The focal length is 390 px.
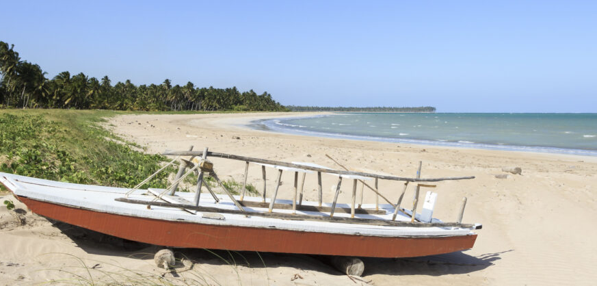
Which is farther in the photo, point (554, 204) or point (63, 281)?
point (554, 204)

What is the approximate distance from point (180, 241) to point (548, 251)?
7.49 metres

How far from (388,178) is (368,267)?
1.66m

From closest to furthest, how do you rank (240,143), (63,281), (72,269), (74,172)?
(63,281) < (72,269) < (74,172) < (240,143)

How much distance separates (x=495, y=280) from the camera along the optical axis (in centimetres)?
691

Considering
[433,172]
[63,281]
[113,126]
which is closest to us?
[63,281]

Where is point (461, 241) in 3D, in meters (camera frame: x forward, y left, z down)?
(6.91, -2.87, 1.74)

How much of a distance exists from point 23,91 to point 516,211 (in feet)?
220

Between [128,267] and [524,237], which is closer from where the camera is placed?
[128,267]

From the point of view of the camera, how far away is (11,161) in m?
7.97

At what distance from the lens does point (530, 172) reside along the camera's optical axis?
1705 cm

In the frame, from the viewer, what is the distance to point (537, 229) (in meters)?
9.53

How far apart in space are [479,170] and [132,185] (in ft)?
47.0

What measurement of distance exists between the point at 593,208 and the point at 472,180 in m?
3.46

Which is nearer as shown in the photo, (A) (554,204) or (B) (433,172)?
(A) (554,204)

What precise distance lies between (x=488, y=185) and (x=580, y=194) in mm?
2771

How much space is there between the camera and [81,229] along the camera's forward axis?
5979mm

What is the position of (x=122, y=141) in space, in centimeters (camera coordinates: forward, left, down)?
(1685, 760, -7)

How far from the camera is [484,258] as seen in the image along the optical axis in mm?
7881

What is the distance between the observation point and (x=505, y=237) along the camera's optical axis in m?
9.06

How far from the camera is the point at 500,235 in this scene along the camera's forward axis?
30.0ft

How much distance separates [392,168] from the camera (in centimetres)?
1581

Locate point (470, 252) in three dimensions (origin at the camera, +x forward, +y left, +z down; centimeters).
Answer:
(820, -360, 230)
